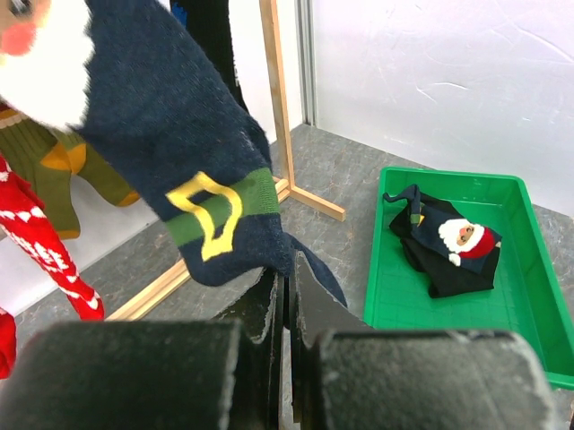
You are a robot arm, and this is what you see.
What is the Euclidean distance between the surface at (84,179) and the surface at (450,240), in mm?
570 mm
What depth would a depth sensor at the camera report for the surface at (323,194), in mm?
726 mm
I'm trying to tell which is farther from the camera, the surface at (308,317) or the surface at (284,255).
the surface at (284,255)
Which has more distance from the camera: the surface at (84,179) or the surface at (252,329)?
the surface at (84,179)
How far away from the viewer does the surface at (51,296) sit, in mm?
594 mm
